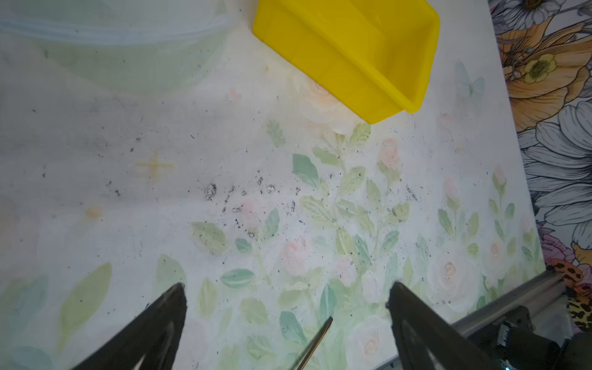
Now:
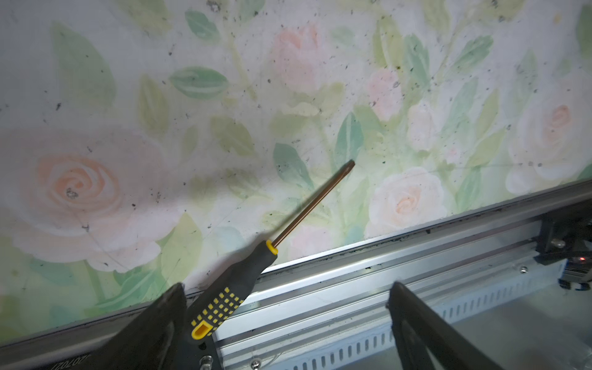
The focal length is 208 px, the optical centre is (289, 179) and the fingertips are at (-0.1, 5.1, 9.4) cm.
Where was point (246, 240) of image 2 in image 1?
out of view
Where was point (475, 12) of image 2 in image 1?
[386, 219]
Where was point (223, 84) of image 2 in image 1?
[251, 277]
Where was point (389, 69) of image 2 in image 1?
[346, 255]
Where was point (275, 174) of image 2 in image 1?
[280, 335]
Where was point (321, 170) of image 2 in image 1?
[311, 327]
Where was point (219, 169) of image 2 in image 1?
[243, 337]
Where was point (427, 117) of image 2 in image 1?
[373, 280]
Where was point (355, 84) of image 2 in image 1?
[328, 266]
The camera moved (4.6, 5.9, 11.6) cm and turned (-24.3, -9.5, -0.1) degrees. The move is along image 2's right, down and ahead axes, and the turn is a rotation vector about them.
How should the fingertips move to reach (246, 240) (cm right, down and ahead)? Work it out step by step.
Same point in image 1: out of view, so can't triangulate
Depth ~ 17.9 cm
Right of the camera ~ -3.7 cm
Down from the camera ~ 5.0 cm
From the fingertips = (right, down, depth) - fingertips = (-3.7, 5.0, 17.9) - (-0.1, 5.1, 9.4) = (-3.6, -0.1, 8.5) cm
Would the fingertips close on that exact spot? no
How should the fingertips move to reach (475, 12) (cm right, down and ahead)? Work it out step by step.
Same point in image 1: (386, 219)
Lens distortion: small, but non-square pixels can throw off triangulation
Depth ~ 17.5 cm
Right of the camera ~ 15.7 cm
Down from the camera ~ -13.1 cm
From the fingertips = (right, down, depth) - fingertips = (15.7, -13.1, 17.5) - (-0.1, 5.1, 9.4) = (15.8, -18.2, 8.1) cm
Would the fingertips close on that exact spot? no
